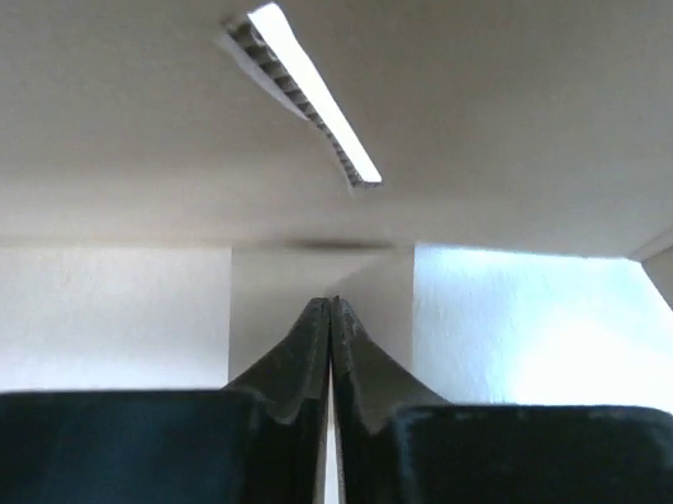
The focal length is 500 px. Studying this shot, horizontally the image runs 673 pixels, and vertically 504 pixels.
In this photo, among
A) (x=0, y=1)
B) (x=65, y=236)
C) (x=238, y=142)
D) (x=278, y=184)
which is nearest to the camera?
(x=0, y=1)

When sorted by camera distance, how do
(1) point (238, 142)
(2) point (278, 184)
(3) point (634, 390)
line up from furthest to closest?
(3) point (634, 390), (2) point (278, 184), (1) point (238, 142)

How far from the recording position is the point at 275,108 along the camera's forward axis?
0.087 m

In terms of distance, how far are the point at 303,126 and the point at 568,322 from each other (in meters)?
0.113

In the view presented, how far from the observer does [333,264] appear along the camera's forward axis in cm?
17.7

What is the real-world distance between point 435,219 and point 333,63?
2.98 inches

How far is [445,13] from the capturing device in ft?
0.203

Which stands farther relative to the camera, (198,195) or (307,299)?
(307,299)

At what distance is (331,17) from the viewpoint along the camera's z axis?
6.4 centimetres

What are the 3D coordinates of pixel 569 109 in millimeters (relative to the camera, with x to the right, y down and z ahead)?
(38, -23, 81)

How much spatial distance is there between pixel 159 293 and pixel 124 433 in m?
0.170

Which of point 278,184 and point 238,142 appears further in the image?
point 278,184

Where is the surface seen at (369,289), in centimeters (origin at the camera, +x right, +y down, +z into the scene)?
(1.1, 1.3, 17.3)

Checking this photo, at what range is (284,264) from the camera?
181mm

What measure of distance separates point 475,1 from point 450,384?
12.9 cm

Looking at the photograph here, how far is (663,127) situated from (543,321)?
3.46 inches

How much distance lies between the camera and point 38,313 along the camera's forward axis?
0.204 meters

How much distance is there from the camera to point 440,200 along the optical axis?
4.96 inches

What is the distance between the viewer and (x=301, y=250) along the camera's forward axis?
180 millimetres

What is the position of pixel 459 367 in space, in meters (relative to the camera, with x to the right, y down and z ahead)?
(0.040, 0.038, 0.164)

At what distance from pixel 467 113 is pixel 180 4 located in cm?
4.8

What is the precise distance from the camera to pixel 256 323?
0.181m

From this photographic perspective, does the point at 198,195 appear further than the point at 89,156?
Yes
